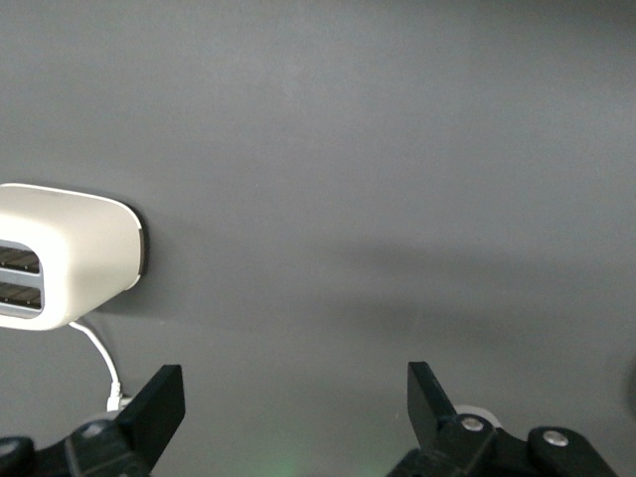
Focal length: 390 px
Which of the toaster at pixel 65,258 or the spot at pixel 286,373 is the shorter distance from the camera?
the toaster at pixel 65,258
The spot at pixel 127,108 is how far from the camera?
approx. 51.3 centimeters
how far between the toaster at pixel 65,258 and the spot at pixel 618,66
approx. 66.4 centimeters
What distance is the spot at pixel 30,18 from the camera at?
approx. 49.5 centimeters
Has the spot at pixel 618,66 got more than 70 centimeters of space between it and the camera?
nope
